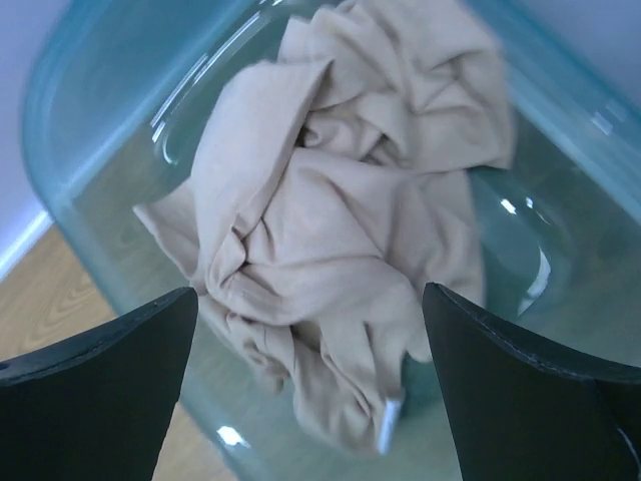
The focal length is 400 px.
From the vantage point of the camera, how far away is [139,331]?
0.103 m

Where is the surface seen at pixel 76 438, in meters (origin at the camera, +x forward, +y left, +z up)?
(0.078, 0.049, -0.039)

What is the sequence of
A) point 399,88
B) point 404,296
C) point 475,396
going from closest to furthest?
1. point 475,396
2. point 404,296
3. point 399,88

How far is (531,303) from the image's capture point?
23.3cm

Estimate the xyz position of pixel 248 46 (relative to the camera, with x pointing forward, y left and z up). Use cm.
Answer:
(28.7, 5.4, 14.3)

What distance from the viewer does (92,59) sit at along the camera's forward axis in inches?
9.87

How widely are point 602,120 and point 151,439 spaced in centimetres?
25.2

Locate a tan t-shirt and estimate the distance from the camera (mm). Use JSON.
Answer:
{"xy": [331, 241], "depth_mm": 207}

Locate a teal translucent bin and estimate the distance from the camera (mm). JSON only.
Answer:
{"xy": [60, 109], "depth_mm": 250}

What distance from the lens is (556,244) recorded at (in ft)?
0.753

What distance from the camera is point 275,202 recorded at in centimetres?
21.7

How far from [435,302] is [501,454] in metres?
0.057

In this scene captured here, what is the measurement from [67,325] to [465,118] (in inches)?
13.66

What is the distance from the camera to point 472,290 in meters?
0.227

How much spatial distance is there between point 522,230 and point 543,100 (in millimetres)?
77

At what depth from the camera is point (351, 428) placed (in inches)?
9.09

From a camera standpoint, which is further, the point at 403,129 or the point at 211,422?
the point at 211,422

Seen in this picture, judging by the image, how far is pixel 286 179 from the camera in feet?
0.708

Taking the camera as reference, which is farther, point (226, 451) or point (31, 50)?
point (226, 451)
